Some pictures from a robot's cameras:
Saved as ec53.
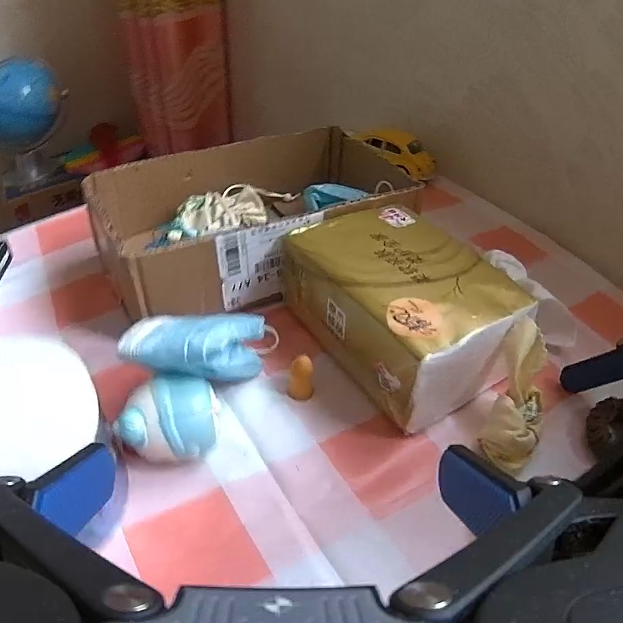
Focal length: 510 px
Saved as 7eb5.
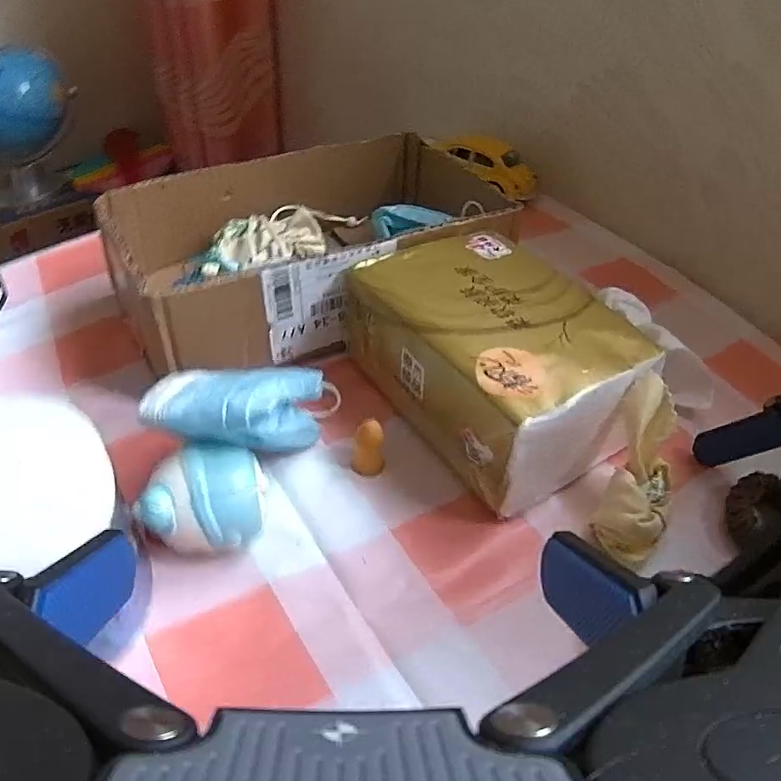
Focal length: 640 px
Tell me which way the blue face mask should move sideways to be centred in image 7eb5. right
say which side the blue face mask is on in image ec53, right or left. left
